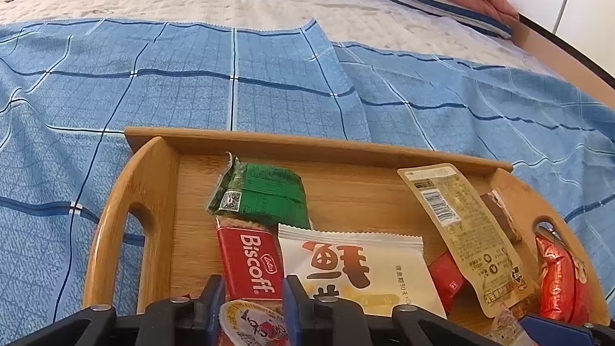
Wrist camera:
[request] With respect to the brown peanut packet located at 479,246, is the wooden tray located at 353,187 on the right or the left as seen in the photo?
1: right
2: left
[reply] 2
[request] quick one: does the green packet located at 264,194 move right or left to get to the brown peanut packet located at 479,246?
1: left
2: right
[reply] 2
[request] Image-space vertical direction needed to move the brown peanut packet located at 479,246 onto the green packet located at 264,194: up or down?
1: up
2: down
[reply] 1
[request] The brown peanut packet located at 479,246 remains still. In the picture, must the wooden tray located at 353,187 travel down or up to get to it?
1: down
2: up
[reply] 1
